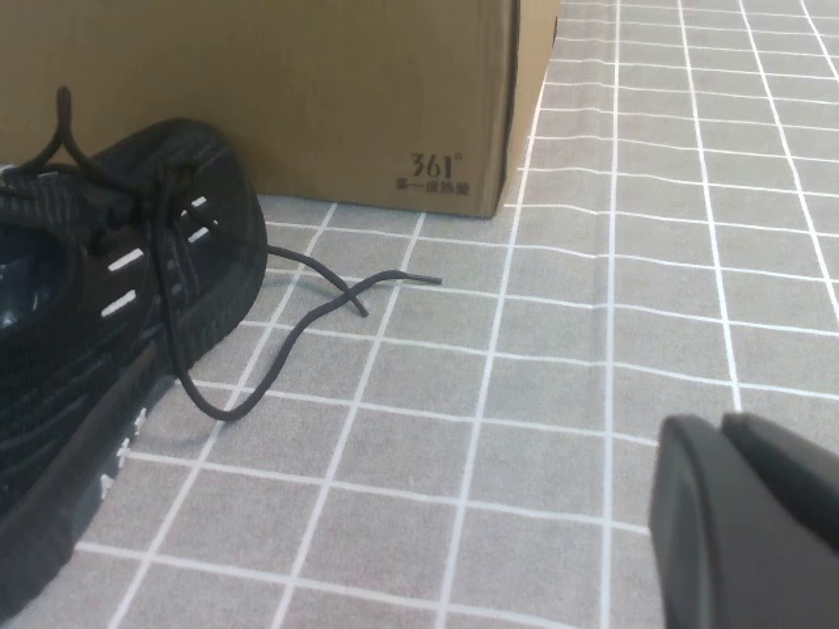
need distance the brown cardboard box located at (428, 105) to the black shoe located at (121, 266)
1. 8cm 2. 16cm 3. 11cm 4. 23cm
2. 16cm

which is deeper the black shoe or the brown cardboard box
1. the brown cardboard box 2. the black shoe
1. the brown cardboard box

